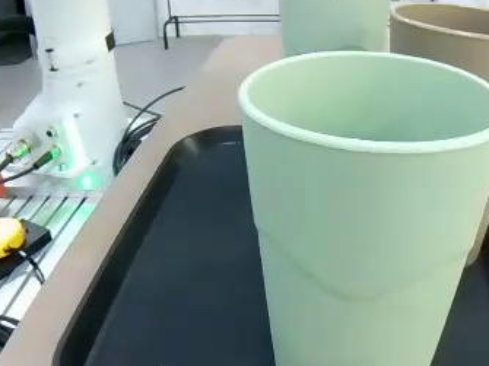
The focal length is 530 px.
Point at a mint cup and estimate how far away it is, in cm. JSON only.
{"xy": [374, 148], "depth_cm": 12.7}
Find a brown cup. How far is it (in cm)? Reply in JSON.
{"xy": [488, 44], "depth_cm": 23.5}
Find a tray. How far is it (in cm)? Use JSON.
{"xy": [174, 304], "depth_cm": 31.2}
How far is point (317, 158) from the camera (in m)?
0.133
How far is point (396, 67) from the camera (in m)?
0.190
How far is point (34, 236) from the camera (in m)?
0.585
